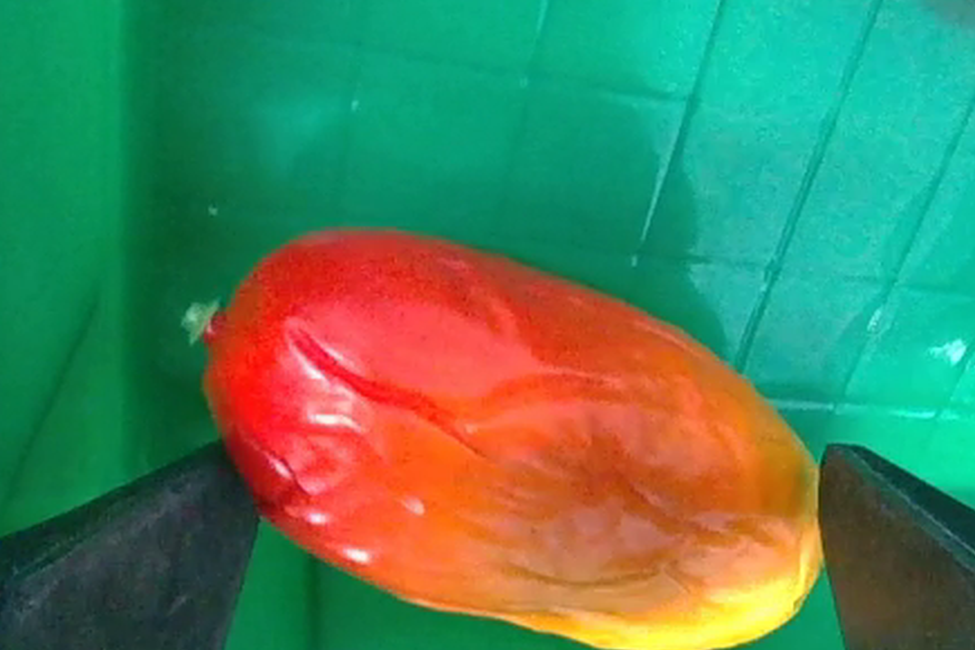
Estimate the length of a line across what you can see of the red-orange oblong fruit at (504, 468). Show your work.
True span ≈ 4.9 cm
Opposite edges: (453, 611), (572, 282)
Span in pixels = √((572 − 453)² + (611 − 282)²) = 350 px
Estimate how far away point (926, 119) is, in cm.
16.4
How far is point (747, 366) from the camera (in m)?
0.19
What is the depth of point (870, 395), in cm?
19.7
